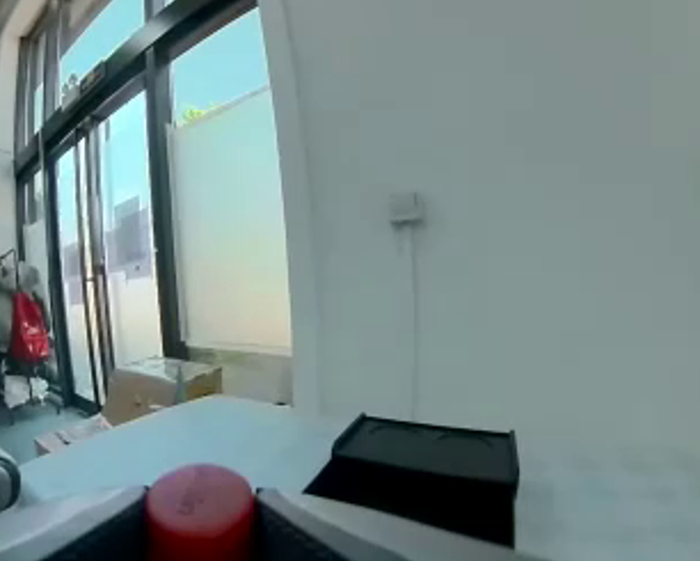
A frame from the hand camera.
### From where the camera stands, is pixel (351,182) or pixel (209,19) closer? Format: JSON
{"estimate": "pixel (351,182)"}

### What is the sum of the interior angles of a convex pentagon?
540 degrees

### Say the depth of the box at pixel (417,470). Measure in feet. Format: JSON
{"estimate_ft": 1.4}

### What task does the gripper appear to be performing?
Grasping a red cylindrical object

### Need the farther of pixel (307,200) and pixel (26,88) from the camera. Format: JSON
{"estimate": "pixel (26,88)"}

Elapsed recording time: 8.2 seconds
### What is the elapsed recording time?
The elapsed recording time is 8.2 seconds.

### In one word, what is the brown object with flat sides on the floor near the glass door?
Box

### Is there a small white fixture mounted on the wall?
Yes, a small white fixture is mounted on the wall.

